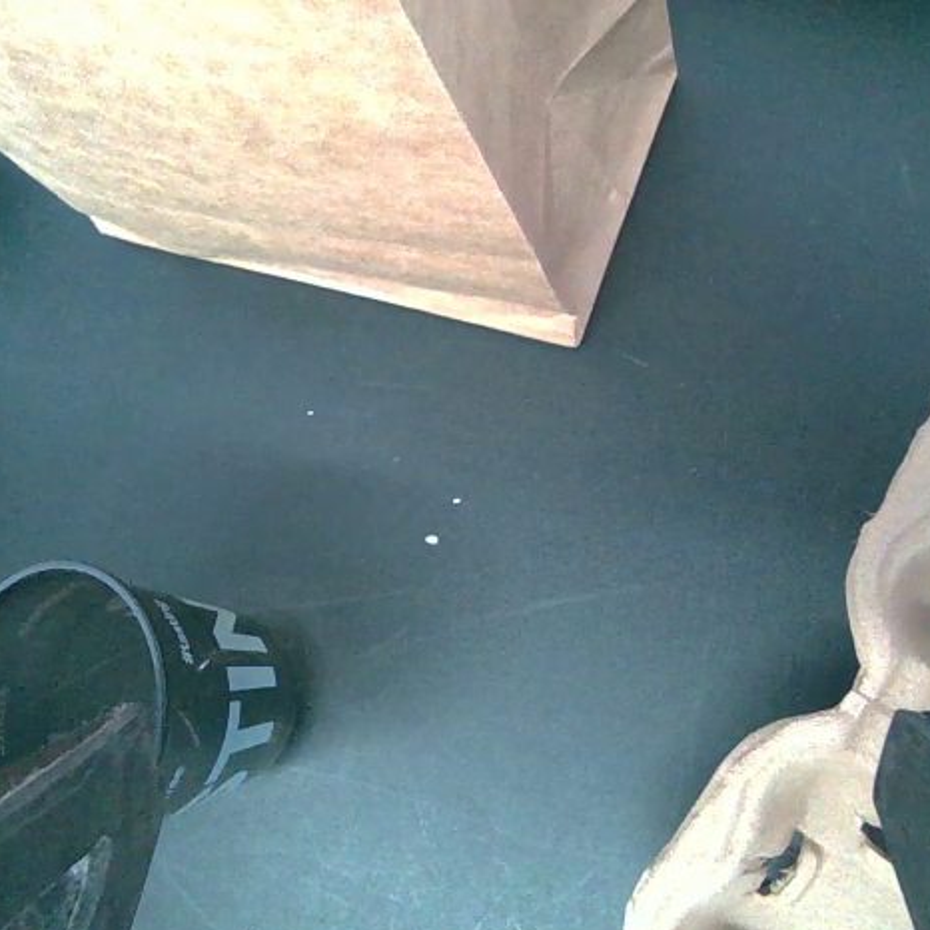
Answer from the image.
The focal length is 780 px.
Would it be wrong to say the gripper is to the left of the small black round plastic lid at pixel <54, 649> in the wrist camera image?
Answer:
yes
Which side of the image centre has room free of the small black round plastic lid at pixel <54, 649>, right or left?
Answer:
right
